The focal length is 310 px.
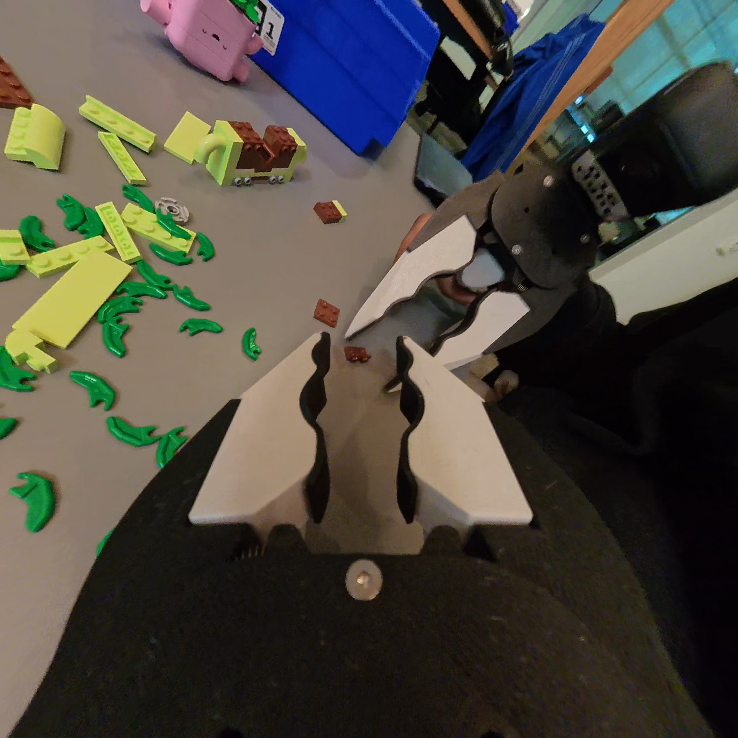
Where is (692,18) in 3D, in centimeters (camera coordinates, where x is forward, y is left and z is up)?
(399.5, -416.8, 452.0)

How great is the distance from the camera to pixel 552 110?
2.037 m

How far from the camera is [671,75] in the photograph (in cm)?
385.5

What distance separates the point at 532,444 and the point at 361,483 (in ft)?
0.372

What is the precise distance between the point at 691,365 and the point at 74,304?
14.17 inches

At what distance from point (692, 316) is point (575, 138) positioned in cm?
648.5

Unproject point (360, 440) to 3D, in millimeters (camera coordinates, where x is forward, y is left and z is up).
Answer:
(185, 5, -43)

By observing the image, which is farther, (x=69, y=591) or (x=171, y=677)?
(x=69, y=591)

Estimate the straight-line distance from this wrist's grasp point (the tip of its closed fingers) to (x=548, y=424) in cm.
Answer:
18.7

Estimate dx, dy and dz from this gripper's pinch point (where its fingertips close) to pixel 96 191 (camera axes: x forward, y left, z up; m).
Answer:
(0.005, 0.139, 0.076)

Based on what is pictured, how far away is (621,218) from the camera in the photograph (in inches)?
6.39

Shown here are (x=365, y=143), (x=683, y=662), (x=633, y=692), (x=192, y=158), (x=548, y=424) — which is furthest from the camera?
(x=365, y=143)

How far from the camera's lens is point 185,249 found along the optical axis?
16.9 centimetres

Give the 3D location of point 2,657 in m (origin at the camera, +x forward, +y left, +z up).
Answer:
(0.086, 0.102, -0.080)

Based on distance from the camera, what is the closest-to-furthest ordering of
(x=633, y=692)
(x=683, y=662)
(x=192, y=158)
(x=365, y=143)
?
(x=633, y=692), (x=683, y=662), (x=192, y=158), (x=365, y=143)

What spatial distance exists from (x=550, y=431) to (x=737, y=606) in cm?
12.2

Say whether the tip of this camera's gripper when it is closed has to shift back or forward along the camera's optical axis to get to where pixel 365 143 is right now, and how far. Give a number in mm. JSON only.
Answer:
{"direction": "forward", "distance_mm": 177}

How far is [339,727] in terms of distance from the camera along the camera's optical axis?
37 mm

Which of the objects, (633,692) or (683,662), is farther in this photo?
(683,662)

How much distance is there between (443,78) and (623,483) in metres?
2.169

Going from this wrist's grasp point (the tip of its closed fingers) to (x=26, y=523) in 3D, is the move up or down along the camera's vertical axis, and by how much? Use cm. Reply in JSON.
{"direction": "down", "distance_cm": 6.3}

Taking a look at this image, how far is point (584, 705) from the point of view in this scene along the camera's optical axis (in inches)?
1.52

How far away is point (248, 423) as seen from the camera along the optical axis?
0.281 ft

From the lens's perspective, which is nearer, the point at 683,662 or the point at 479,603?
the point at 479,603

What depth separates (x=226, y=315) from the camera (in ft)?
0.558

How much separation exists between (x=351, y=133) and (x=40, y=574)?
15.60 inches

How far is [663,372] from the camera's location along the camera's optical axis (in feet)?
0.753
